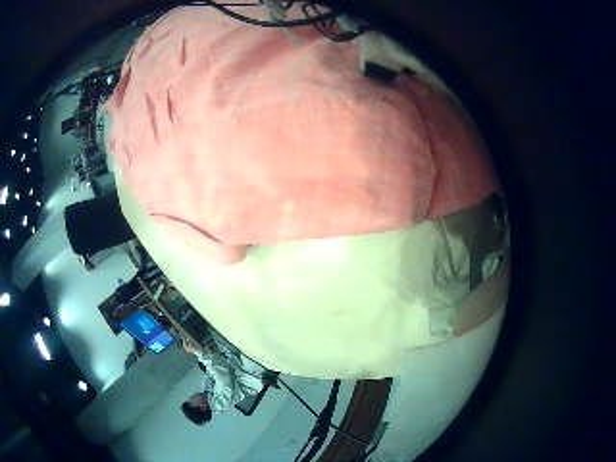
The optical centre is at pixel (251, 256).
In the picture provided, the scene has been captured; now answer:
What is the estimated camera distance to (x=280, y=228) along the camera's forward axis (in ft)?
0.298

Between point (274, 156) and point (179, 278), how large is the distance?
0.341 meters

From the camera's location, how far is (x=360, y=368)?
0.140 metres

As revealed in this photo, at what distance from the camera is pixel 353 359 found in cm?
13.8

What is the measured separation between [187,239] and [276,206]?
12.2cm

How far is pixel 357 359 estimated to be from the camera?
13.4cm

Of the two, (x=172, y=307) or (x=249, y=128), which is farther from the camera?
(x=172, y=307)

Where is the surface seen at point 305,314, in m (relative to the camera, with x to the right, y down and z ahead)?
(0.058, 0.064, 0.144)

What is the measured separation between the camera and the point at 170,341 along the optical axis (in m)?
1.772

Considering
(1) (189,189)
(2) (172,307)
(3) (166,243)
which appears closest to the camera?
(1) (189,189)

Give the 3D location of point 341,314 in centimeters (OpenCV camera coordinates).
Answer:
(8.5, 5.5, 11.6)

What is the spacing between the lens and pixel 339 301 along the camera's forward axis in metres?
0.110

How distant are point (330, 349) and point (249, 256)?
0.529ft

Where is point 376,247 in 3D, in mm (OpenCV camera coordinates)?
(79, -6, 73)

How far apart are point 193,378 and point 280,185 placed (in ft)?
9.328

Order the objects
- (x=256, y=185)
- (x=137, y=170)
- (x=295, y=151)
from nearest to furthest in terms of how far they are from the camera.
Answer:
(x=295, y=151) → (x=256, y=185) → (x=137, y=170)

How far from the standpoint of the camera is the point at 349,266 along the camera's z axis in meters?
0.090

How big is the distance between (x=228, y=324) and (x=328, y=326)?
0.780 ft

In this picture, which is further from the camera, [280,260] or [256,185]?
[280,260]

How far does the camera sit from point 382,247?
7.0cm

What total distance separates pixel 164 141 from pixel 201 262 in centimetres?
16.7

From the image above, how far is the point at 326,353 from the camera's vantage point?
16.3 cm
